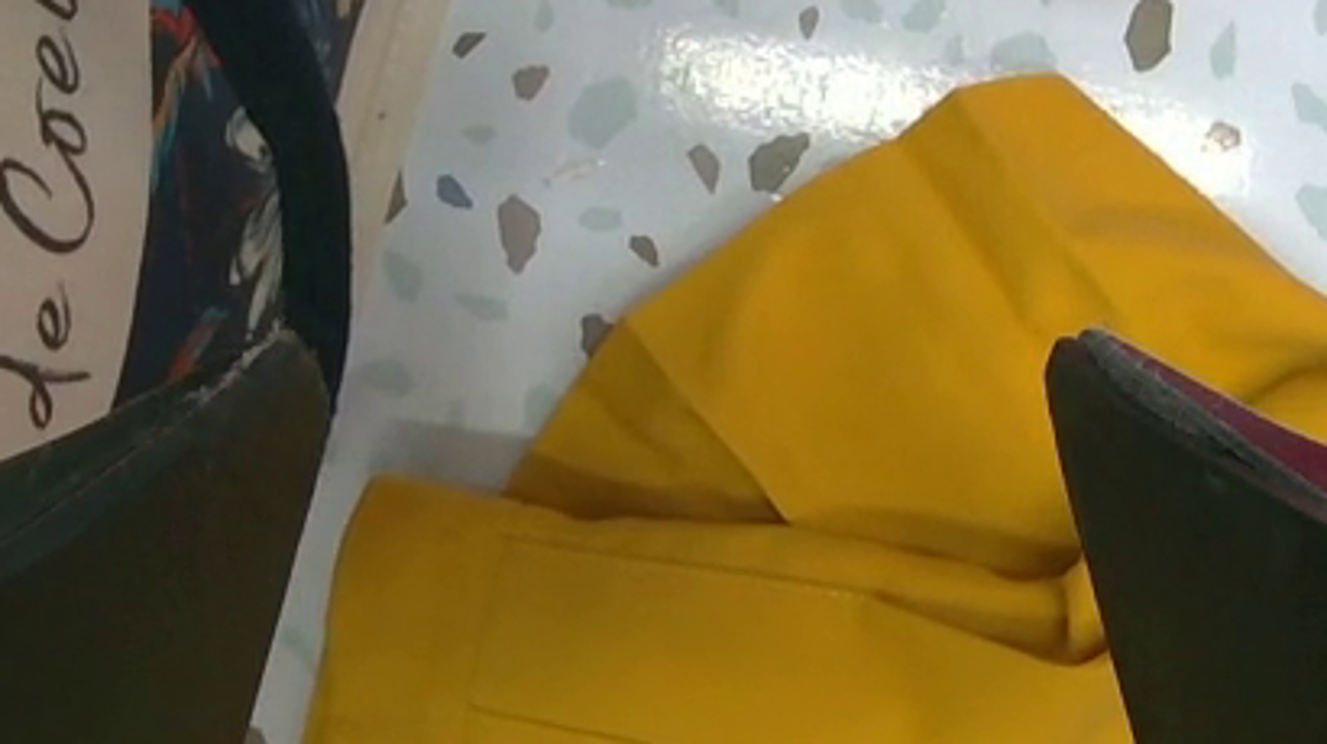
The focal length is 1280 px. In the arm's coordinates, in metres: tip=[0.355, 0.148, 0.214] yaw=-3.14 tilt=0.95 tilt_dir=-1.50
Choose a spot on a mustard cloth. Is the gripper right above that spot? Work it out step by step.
Mustard cloth: pixel (749, 690)
Going straight down, the gripper lands at: (747, 323)
Error right in the image ≈ 0.002 m
Error up in the image ≈ -0.086 m
Image right, in the arm's axes = (cos(yaw), sin(yaw)) = (cos(-3.14), sin(-3.14)) = (-1.000, -0.002)
Image up, in the arm's axes = (-sin(yaw), cos(yaw)) = (0.002, -1.000)
Move = error right · image right + error up · image up = 0.002 · (-1.000, -0.002) + (-0.086) · (0.002, -1.000) = (-0.002, 0.086) m
Target = tip + move = (0.355, 0.148) + (-0.002, 0.086) = (0.353, 0.234) m
Distance to move = √((-0.002)² + 0.086²) = 0.086 m
Lined up (within 0.02 m)? 0.086 ≥ 0.02, so no
